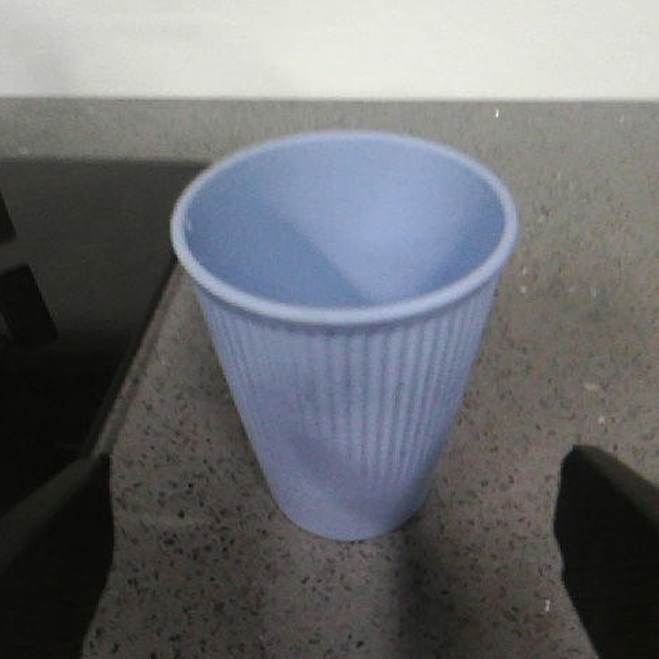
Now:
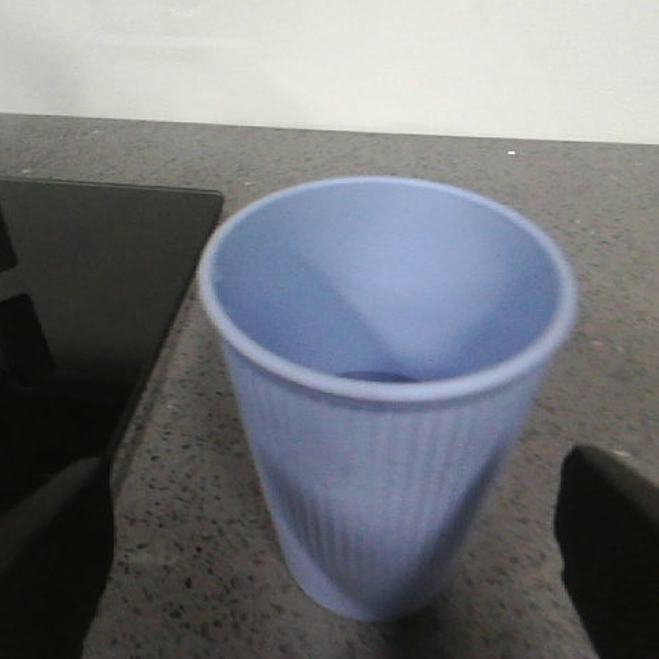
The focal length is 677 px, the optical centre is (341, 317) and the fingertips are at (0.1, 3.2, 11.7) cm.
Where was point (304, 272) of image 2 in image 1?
[275, 223]
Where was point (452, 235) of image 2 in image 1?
[412, 184]
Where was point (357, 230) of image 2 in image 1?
[323, 183]
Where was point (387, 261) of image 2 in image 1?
[354, 210]
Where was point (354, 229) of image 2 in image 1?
[320, 181]
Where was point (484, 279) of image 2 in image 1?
[442, 222]
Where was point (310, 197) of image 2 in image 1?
[278, 154]
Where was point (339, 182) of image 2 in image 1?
[305, 139]
